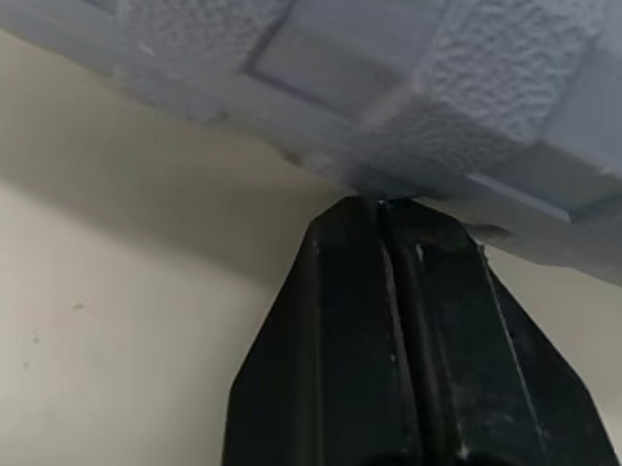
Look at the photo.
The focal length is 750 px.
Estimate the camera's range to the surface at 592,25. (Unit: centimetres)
5.7
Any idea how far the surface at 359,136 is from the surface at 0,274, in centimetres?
4.6
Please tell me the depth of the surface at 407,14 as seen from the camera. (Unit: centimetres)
5.6
